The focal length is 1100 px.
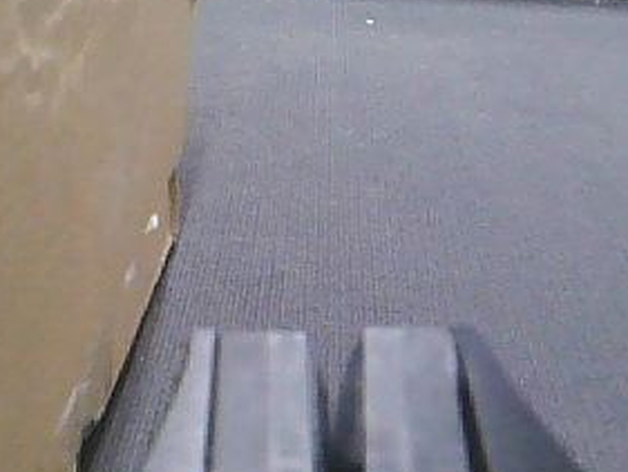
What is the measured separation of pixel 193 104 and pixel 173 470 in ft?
1.843

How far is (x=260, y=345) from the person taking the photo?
0.105 metres

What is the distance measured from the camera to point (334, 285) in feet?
1.515

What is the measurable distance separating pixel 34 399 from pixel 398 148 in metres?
0.343

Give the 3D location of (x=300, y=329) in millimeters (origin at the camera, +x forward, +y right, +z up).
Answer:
(431, -5, -36)

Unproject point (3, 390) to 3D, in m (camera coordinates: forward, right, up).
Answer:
(0.255, -0.070, -0.034)

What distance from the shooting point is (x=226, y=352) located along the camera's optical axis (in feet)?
0.342

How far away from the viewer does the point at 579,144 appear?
0.612 m

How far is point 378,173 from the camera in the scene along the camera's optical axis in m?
0.566

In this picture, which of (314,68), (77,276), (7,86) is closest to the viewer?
(7,86)

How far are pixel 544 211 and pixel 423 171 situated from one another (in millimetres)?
68

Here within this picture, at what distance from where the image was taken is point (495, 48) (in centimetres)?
76.3

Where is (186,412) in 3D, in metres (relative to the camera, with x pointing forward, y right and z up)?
(0.097, -0.011, -0.015)

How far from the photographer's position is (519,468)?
0.088 meters

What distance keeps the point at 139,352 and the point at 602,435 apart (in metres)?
0.166

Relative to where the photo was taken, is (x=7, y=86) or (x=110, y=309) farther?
(x=110, y=309)

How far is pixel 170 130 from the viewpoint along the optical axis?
445 millimetres

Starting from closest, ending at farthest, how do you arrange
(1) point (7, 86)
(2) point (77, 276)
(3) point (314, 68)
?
1. (1) point (7, 86)
2. (2) point (77, 276)
3. (3) point (314, 68)

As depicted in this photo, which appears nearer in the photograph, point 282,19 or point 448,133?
point 448,133

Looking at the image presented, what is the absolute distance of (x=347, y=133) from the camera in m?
0.613

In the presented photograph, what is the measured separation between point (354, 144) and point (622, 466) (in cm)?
27.2

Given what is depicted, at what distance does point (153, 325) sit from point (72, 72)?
168 millimetres
